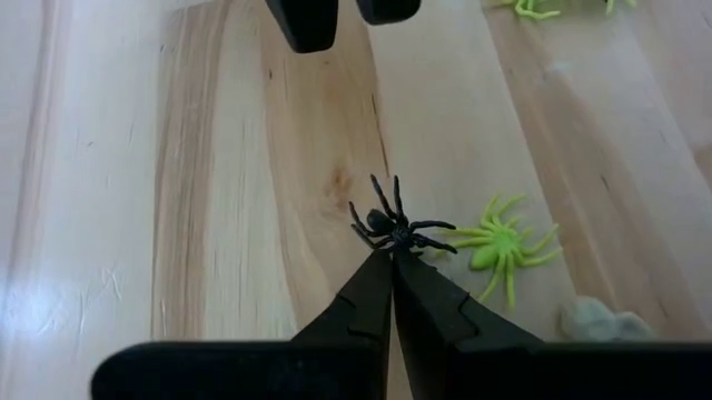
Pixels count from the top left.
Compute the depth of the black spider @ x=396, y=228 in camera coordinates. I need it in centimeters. Around 11.1 centimeters.
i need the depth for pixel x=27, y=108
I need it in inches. Around 5.8 inches.
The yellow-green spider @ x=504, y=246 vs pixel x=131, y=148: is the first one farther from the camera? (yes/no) No.
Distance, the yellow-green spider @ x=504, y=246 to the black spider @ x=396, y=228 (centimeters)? Around 3.2 centimeters.
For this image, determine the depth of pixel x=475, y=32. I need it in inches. Around 5.2 inches.
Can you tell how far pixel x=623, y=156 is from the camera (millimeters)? Around 112 millimeters.
